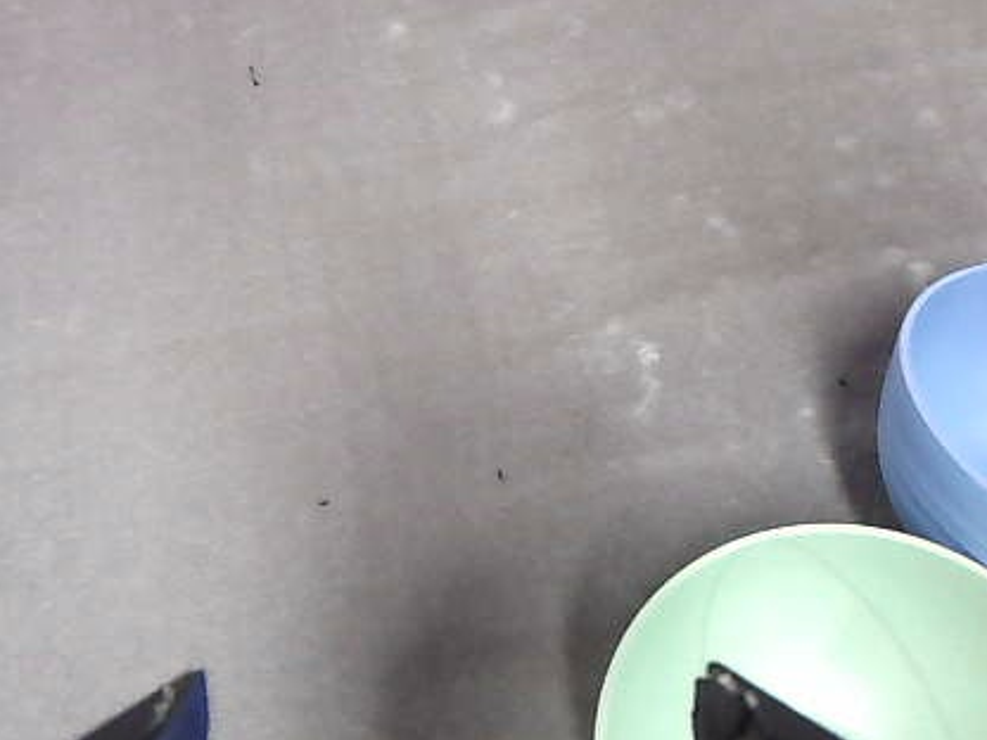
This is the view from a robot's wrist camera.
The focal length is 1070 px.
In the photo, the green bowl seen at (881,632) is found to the right of the gripper.
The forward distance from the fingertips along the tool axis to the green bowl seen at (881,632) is 20 centimetres.
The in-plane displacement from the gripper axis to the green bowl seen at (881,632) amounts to 14 centimetres right and 10 centimetres down.
